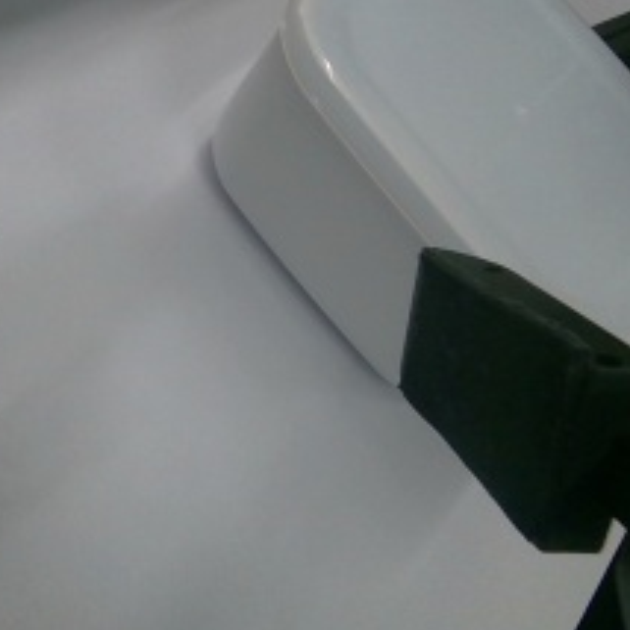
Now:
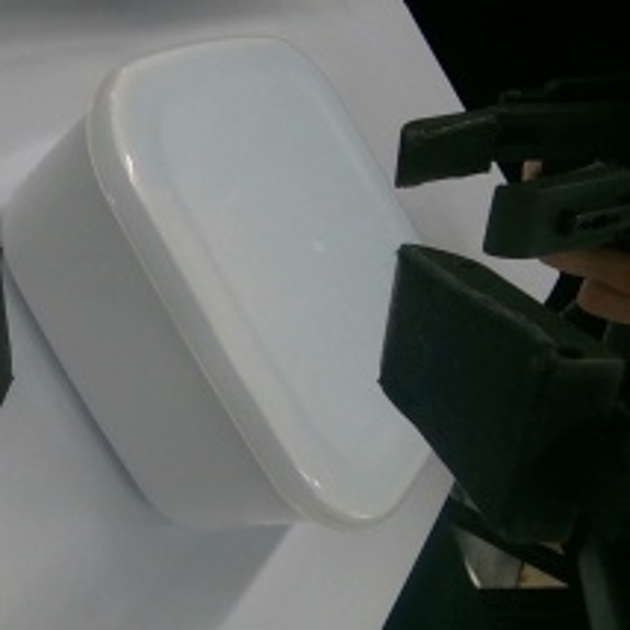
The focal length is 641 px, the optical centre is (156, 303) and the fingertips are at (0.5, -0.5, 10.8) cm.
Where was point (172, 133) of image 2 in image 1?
[361, 31]
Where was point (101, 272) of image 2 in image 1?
[311, 168]
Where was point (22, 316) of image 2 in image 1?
[236, 224]
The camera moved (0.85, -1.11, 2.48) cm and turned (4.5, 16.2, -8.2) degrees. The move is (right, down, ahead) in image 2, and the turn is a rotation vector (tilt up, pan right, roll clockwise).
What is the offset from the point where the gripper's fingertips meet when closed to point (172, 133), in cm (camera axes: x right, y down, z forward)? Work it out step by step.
Same point in image 1: (361, 31)
Lens distortion: small
Corrected for the turn = (361, 31) rotated by (-4.5, -16.2, 8.2) degrees = (201, 118)
Disparity in x = 201 − 172 = 29 px
Pixels from centre = 201 − 156 = 45 px
Depth = (focal length × move right − pixels from centre × move ahead) ÷ disparity = (641 × 0.85 − 45 × 2.48) ÷ 29 = (544.85 − 111.6) ÷ 29 = 433.25 ÷ 29 = 14.9 cm
Right of the camera = (x − centre x) × depth ÷ focal length = (172 − 156) × 14.9 ÷ 641 = 0.4 cm
Down from the camera = (y − centre y) × depth ÷ focal length = (133 − 303) × 14.9 ÷ 641 = -4.0 cm
From the fingertips = (right, down, depth) − fingertips = (0.4, -4.0, 14.9) − (0.5, -0.5, 10.8) = (-0.1, -3.5, 4.1) cm
Would closing now pinch that exact spot? no
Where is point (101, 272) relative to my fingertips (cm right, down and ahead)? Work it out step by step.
Same point in image 1: (311, 168)
Lens distortion: small
Corrected for the turn = (311, 168) rotated by (-4.5, -16.2, 8.2) degrees = (140, 233)
Disparity in x = 140 − 101 = 39 px
Pixels from centre = 140 − 156 = -16 px
Depth = (focal length × move right − pixels from centre × move ahead) ÷ disparity = (641 × 0.85 − (-16) × 2.48) ÷ 39 = (544.85 − (-39.68)) ÷ 39 = 584.53 ÷ 39 = 15.0 cm
Right of the camera = (x − centre x) × depth ÷ focal length = (101 − 156) × 15.0 ÷ 641 = -1.3 cm
Down from the camera = (y − centre y) × depth ÷ focal length = (272 − 303) × 15.0 ÷ 641 = -0.7 cm
From the fingertips = (right, down, depth) − fingertips = (-1.3, -0.7, 15.0) − (0.5, -0.5, 10.8) = (-1.8, -0.2, 4.2) cm
Would closing now pinch that exact spot? no
